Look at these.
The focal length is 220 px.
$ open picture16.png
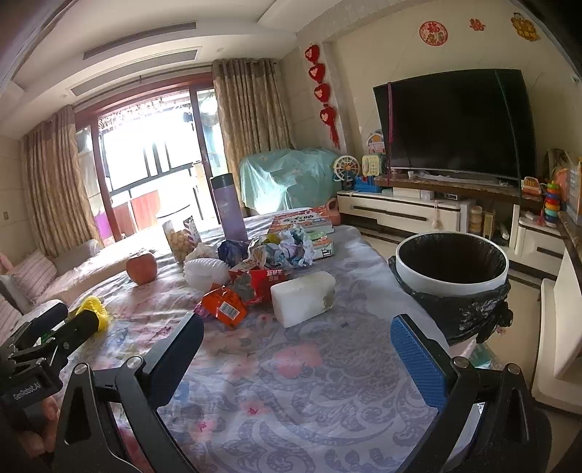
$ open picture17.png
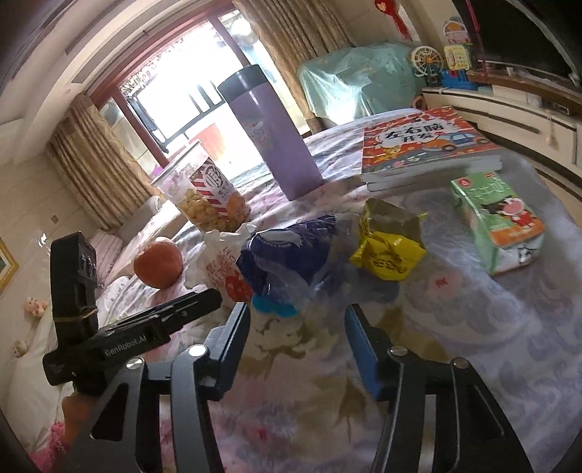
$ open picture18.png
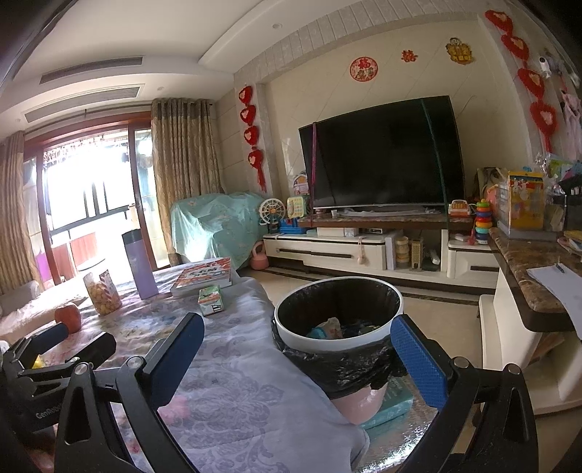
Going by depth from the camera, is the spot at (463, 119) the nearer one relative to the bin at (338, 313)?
Nope.
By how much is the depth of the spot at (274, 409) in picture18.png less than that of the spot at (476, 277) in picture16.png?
130 mm.
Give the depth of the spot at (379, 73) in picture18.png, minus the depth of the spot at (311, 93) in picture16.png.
-801 mm.
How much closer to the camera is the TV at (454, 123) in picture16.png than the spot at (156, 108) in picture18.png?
838 mm.
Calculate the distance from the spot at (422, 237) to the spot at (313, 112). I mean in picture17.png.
1991 mm.
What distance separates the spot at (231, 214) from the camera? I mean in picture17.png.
320 mm.
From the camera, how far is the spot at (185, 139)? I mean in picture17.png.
2613 mm.
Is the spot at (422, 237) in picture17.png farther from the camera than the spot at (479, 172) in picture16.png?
Nope.
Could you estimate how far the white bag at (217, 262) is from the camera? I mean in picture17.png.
195 mm.
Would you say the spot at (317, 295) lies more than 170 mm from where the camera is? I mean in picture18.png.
Yep.
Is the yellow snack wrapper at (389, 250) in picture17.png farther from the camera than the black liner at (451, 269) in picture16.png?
Nope.
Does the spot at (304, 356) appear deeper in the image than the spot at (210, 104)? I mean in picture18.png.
Nope.
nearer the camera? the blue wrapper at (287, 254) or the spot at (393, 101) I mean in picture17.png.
The blue wrapper at (287, 254).
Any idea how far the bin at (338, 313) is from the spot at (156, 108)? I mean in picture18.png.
2742 mm.
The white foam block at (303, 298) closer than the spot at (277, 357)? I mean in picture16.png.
Nope.
